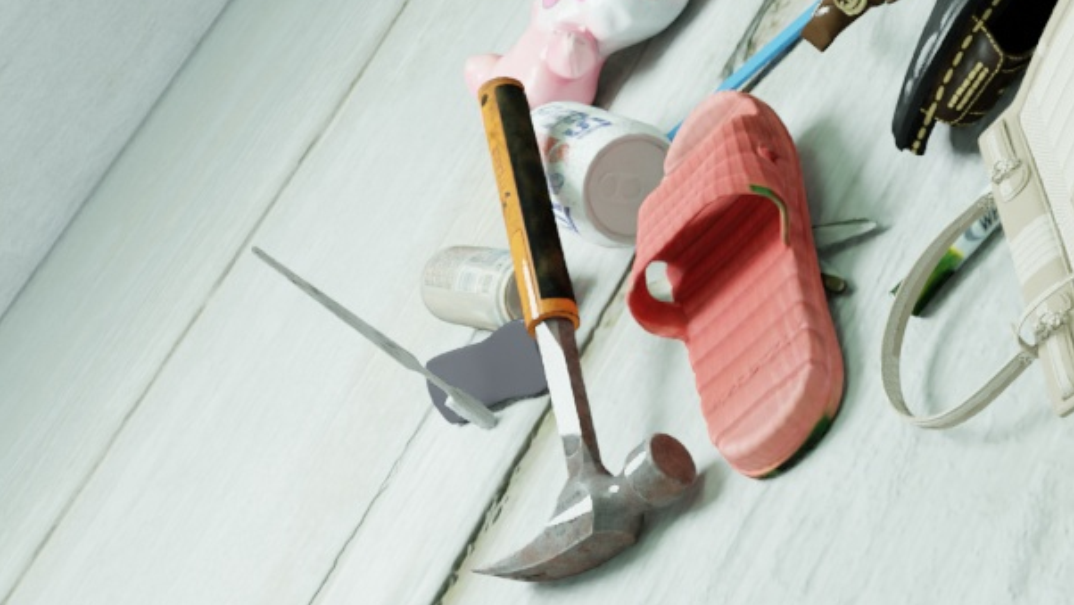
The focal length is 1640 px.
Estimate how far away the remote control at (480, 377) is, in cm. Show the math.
Edges: (429, 392), (539, 354)
True size across the line of sight ≈ 7.1 cm
Size in pixels = √((539 - 429)² + (392 - 354)²) = 116 px
Distance = focal length × true size / size in pixels = 1640 × 7.1 / 116 = 100.4 cm
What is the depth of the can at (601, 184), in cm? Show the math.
Edges: (601, 109), (601, 246)
True size across the line of sight ≈ 8.5 cm
Size in pixels = 246 - 109 = 137 px
Distance = focal length × true size / size in pixels = 1640 × 8.5 / 137 = 101.8 cm
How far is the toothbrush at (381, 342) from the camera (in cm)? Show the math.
Edges: (254, 255), (497, 426)
True size across the line of sight ≈ 17.6 cm
Size in pixels = √((497 - 254)² + (426 - 255)²) = 297 px
Distance = focal length × true size / size in pixels = 1640 × 17.6 / 297 = 97.2 cm
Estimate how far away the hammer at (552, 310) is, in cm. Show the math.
Edges: (517, 80), (514, 581)
True size across the line of sight ≈ 27.4 cm
Size in pixels = √((517 - 514)² + (581 - 80)²) = 501 px
Distance = focal length × true size / size in pixels = 1640 × 27.4 / 501 = 89.7 cm
